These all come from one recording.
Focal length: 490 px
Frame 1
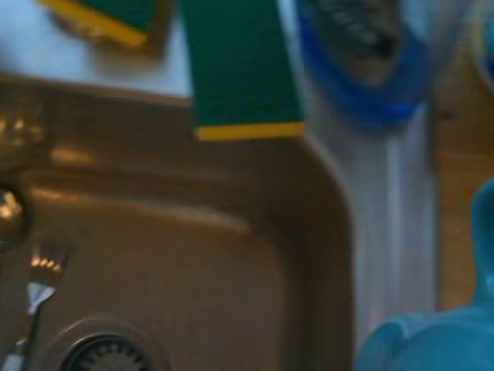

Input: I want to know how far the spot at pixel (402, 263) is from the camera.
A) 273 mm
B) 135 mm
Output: A) 273 mm
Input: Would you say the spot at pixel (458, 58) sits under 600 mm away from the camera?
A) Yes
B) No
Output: A) Yes
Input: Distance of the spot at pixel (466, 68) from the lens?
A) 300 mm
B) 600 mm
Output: A) 300 mm
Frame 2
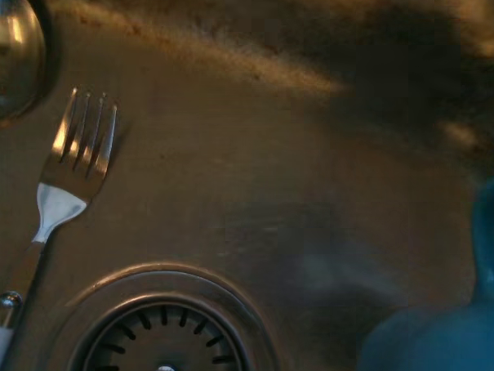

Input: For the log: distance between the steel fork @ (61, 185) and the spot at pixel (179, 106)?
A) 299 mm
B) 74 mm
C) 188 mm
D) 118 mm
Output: B) 74 mm
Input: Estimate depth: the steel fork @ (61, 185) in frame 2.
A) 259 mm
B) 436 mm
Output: A) 259 mm
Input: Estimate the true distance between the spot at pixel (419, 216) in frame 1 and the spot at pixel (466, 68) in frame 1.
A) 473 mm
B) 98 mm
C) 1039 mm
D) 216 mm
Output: B) 98 mm
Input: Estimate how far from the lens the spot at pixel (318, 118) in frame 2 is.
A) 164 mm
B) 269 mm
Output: B) 269 mm
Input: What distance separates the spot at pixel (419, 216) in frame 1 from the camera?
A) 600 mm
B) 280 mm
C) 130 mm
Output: B) 280 mm
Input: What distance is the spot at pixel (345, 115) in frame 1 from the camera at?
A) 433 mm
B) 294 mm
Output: B) 294 mm
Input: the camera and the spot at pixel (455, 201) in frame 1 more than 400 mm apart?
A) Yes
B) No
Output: B) No
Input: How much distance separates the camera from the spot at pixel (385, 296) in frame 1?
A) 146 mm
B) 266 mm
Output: B) 266 mm
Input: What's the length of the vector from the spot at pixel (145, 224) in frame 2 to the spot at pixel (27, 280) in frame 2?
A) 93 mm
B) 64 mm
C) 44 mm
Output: B) 64 mm
